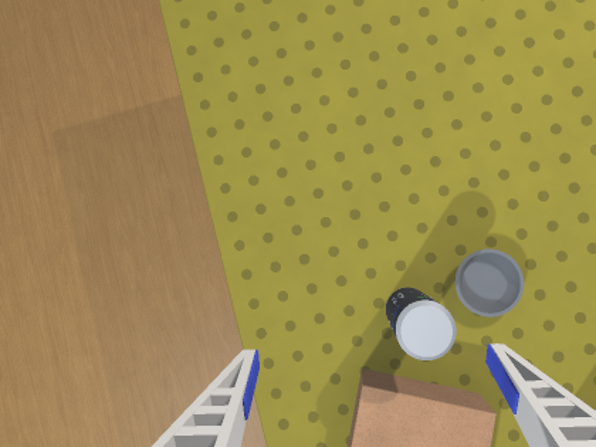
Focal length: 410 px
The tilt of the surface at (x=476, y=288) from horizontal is 1 degree.
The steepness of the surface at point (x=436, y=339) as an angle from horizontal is 0 degrees.
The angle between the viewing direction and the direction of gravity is 9 degrees.
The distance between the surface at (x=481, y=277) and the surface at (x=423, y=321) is 16.0 centimeters.
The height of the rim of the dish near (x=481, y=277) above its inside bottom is 1.7 centimeters.
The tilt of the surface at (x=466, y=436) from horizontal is 0 degrees.
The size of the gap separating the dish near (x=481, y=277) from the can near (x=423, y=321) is 3.1 centimeters.
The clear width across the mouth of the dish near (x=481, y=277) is 6.9 centimeters.
